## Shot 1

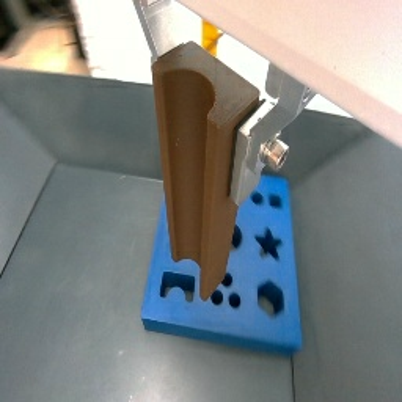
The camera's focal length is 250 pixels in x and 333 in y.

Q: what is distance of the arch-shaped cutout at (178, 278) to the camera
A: 15.3 inches.
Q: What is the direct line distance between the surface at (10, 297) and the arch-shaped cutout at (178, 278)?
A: 11.1 inches.
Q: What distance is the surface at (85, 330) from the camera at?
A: 15.1 inches.
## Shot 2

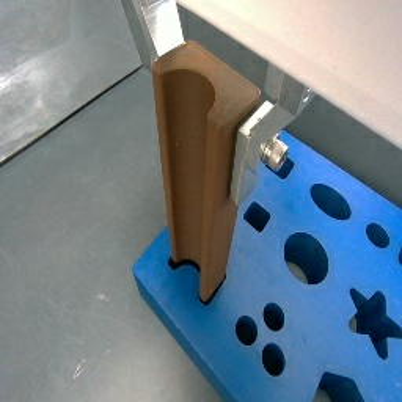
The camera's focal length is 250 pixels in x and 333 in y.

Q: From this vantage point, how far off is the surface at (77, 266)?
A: 11.3 inches.
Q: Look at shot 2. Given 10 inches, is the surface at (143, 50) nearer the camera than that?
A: Nope.
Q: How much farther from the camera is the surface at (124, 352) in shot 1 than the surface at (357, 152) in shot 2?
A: 3.0 inches.
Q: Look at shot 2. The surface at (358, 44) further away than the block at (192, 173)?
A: Nope.
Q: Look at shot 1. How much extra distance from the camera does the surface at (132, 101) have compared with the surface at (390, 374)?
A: 6.5 inches.
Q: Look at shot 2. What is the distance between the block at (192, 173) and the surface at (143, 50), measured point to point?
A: 14.8 inches.
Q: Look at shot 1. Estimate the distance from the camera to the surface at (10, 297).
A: 15.9 inches.
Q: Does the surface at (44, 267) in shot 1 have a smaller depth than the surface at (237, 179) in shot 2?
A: Nope.
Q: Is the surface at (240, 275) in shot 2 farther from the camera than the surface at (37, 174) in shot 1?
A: Nope.
